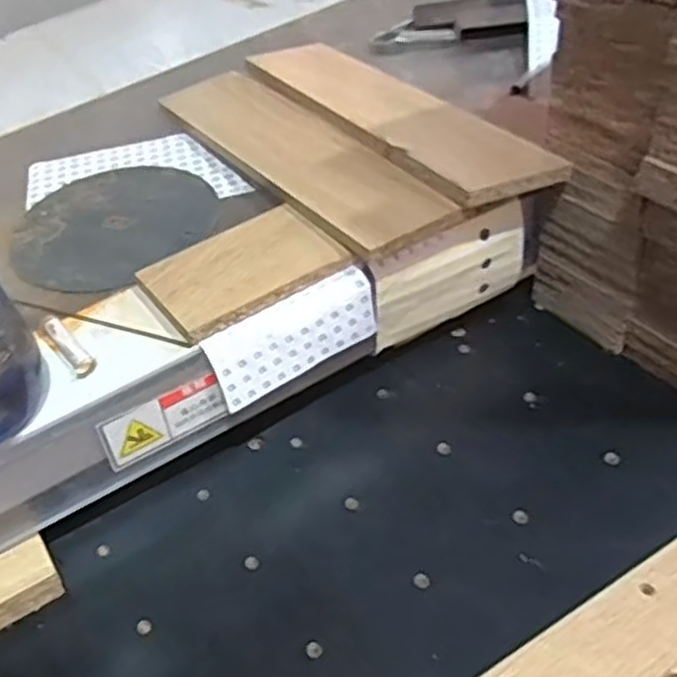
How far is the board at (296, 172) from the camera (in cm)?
65.9
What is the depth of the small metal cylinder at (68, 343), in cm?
54.0
